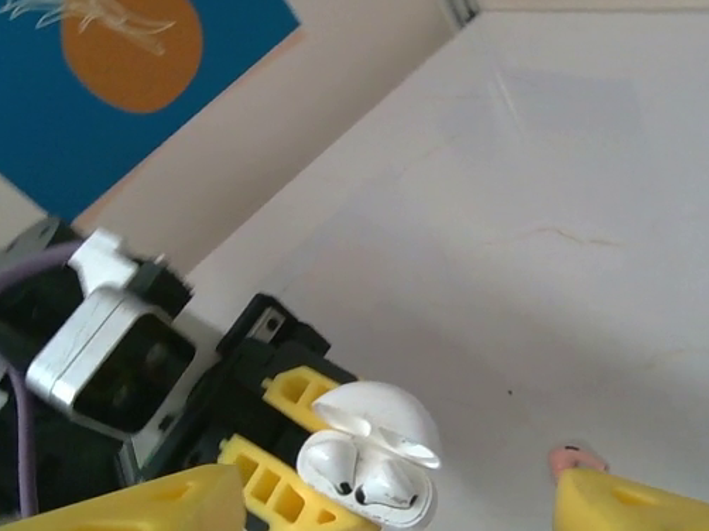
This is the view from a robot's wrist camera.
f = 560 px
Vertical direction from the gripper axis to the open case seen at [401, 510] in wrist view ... Down.
